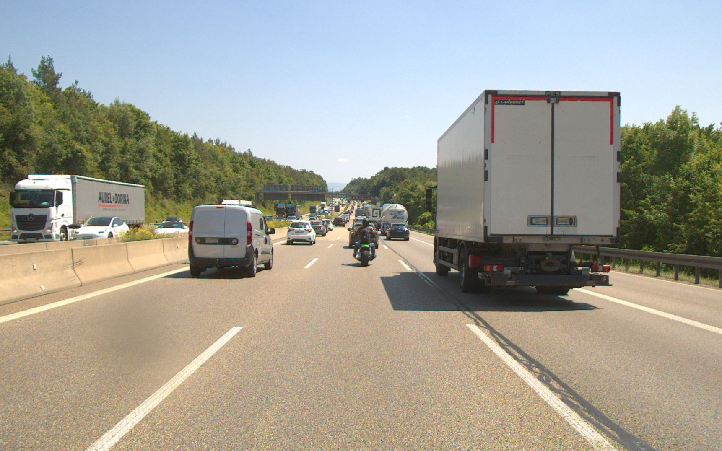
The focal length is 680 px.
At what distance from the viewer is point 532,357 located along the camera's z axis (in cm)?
783

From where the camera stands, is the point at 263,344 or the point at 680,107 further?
the point at 680,107

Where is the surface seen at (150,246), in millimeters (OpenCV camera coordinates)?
(-6411, 599, 20850)

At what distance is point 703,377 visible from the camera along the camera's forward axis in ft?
22.3

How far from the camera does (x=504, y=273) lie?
1295 cm

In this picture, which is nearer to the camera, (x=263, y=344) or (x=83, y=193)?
(x=263, y=344)

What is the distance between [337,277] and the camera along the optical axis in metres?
18.7

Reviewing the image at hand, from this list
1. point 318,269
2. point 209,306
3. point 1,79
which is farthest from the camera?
point 1,79

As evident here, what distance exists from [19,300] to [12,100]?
67644 millimetres

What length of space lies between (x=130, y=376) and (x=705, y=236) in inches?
1207

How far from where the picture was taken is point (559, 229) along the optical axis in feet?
40.0

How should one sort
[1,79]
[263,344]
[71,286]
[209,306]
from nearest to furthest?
[263,344] < [209,306] < [71,286] < [1,79]

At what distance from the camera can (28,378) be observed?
660 centimetres

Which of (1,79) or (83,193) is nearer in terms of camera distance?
(83,193)

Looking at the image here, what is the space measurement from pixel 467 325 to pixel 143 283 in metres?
9.12

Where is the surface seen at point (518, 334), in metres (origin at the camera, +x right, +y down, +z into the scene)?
(2.21, 1.45, 9.42)

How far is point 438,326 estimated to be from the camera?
33.5ft

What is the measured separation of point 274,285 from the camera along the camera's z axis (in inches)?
645

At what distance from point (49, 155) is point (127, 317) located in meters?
75.5

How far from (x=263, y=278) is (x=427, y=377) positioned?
38.7 ft

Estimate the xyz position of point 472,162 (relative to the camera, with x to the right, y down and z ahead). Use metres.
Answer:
(2.33, -1.26, 14.06)

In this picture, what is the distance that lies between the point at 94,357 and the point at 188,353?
102 centimetres

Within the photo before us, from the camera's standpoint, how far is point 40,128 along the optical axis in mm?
78029
